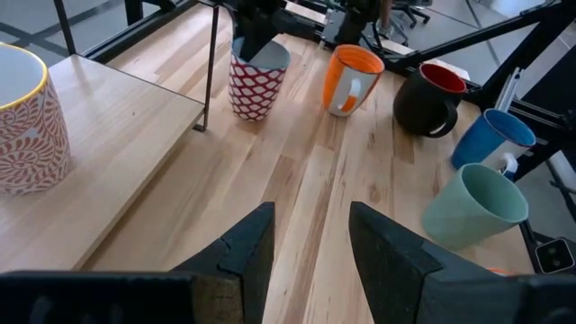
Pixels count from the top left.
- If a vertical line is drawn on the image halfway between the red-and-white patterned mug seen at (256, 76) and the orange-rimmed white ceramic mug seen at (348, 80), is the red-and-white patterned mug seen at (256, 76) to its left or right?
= left
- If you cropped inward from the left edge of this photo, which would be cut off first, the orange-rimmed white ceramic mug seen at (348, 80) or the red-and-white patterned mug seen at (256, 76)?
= the red-and-white patterned mug
